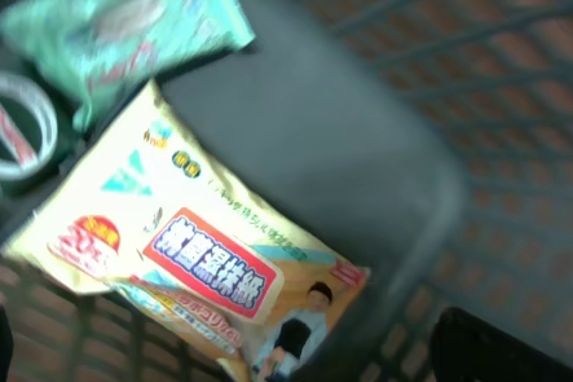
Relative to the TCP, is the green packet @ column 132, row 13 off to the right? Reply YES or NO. NO
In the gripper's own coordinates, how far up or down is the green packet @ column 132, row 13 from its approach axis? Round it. up 0.05 metres
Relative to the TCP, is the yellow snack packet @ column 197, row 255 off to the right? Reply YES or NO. NO
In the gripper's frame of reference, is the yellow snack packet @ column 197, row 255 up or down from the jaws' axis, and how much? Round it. down 0.08 metres
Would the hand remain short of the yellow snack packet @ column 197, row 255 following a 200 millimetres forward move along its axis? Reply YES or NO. NO
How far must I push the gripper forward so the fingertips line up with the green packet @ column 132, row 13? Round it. about 0.19 metres
